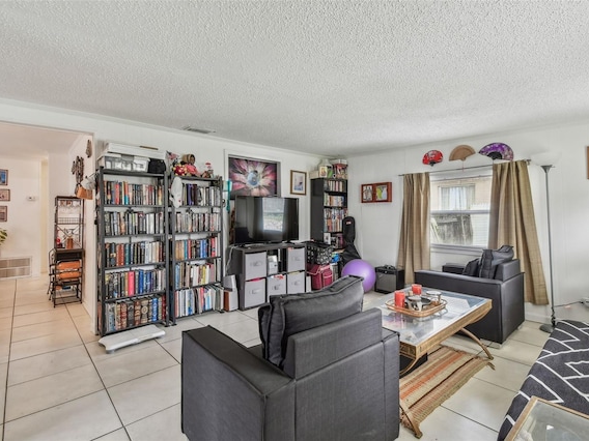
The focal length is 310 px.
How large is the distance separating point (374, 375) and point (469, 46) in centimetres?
202

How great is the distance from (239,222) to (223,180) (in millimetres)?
619

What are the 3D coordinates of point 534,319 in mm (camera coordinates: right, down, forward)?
(2859, 1180, 3697)

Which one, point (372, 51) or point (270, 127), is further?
point (270, 127)

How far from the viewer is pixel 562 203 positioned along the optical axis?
3.57 metres

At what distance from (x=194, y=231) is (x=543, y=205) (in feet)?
13.8

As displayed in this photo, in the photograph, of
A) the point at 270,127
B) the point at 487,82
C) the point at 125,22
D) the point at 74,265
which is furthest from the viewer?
the point at 74,265

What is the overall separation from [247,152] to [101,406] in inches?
137

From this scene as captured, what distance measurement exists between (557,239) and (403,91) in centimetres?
268

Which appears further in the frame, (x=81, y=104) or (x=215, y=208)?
(x=215, y=208)

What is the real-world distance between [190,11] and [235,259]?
296cm

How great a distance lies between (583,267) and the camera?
347cm

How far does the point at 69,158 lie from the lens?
5412 mm

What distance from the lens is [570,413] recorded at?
1.31 metres

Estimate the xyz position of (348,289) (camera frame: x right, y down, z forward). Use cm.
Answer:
(28, 36, 162)

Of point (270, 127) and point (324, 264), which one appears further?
point (324, 264)

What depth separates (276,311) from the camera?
1.36 metres

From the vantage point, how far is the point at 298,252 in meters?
4.68

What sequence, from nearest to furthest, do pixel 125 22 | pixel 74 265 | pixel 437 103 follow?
pixel 125 22, pixel 437 103, pixel 74 265

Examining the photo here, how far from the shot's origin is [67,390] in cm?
228

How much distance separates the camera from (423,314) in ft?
7.51

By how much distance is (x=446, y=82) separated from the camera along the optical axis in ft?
8.15

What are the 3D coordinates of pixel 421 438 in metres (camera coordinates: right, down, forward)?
(0.72, 1.24, 1.77)
